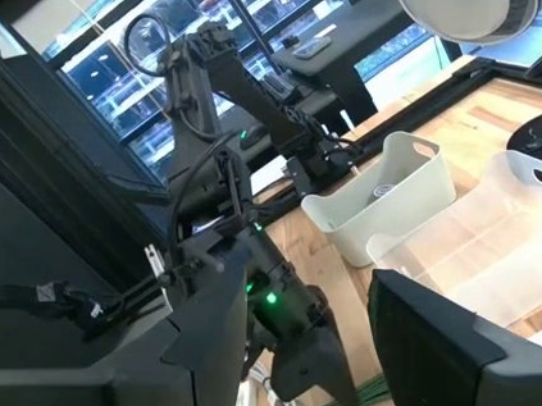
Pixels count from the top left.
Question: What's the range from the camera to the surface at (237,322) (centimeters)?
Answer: 8.9

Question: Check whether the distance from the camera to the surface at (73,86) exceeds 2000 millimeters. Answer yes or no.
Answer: yes

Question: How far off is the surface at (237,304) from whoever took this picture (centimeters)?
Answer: 8.7

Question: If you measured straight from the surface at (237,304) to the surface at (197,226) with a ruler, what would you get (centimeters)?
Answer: 32.7

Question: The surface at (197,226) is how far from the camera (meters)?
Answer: 0.408

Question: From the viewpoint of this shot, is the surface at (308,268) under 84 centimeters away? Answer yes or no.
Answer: yes

